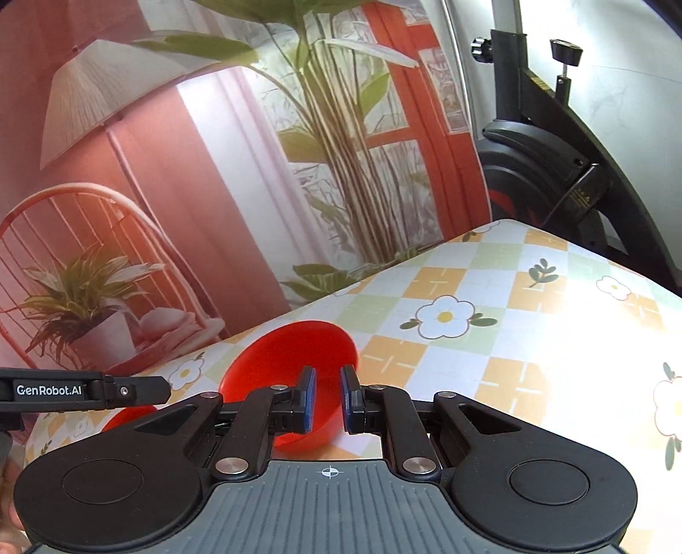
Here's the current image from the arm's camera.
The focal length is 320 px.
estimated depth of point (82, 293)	0.406 meters.
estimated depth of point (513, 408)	0.187 meters.
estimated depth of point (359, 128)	0.412 meters.
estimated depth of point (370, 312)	0.330 meters.
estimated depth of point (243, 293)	0.501 meters.
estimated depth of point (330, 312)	0.360 meters.
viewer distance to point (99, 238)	0.377 meters.
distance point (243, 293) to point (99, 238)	0.251 meters.
